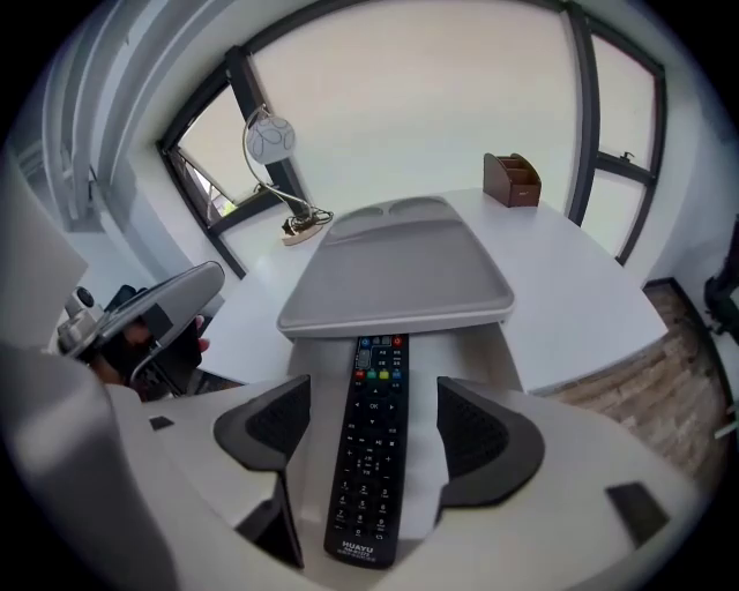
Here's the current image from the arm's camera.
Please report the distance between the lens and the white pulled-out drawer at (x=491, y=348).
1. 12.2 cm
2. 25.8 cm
1
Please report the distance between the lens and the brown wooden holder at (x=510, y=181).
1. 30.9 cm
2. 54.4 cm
1
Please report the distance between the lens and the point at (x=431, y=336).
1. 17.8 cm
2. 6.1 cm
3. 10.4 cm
1
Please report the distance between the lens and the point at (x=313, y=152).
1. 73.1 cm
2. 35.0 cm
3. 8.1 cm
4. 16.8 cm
1
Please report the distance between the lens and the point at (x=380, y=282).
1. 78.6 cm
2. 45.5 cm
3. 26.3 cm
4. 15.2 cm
4
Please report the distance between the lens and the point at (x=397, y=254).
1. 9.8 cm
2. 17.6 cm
2
